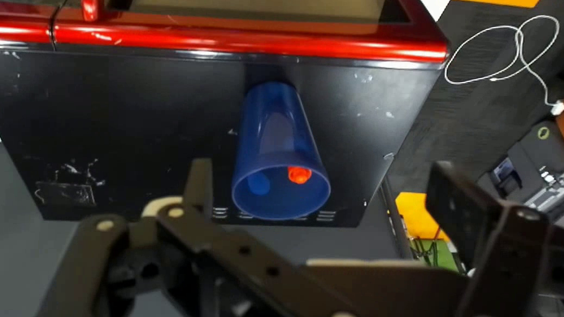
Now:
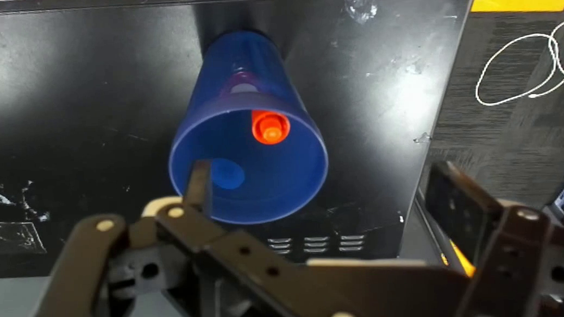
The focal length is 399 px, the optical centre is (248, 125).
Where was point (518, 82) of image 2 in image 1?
[482, 66]
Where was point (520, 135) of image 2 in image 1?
[476, 112]
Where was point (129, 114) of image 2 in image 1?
[182, 124]
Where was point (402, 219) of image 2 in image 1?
[365, 203]
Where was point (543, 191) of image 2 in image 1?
[486, 160]
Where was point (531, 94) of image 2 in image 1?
[492, 77]
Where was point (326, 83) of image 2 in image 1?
[328, 117]
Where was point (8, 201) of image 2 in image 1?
[76, 171]
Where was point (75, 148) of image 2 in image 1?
[136, 141]
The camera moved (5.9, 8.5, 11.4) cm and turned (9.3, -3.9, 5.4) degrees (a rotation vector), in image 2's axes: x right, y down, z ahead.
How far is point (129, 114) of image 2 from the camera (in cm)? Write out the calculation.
Match in image 1: (182, 124)
Lens distortion: small
Corrected for the turn = (182, 124) rotated by (-9.3, 3.9, -5.4) degrees = (212, 194)
Parallax in x = 212 - 129 = 83 px
Pixels from centre = 212 - 248 = -36 px
Depth = (focal length × move right - pixels from centre × move ahead) / parallax = (399 × 5.9 - (-36) × 11.4) / 83 = (2354.1 - (-410.4)) / 83 = 2764.5 / 83 = 33.3 cm
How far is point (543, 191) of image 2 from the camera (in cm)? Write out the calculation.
Match in image 1: (486, 160)
Lens distortion: small
Corrected for the turn = (486, 160) rotated by (-9.3, 3.9, -5.4) degrees = (536, 204)
Parallax in y = 204 - 191 = 13 px
Pixels from centre = 204 - 125 = 79 px
Depth = (focal length × move down - pixels from centre × move ahead) / parallax = (399 × 8.5 - 79 × 11.4) / 13 = (3391.5 - 900.6) / 13 = 2490.9 / 13 = 191.6 cm
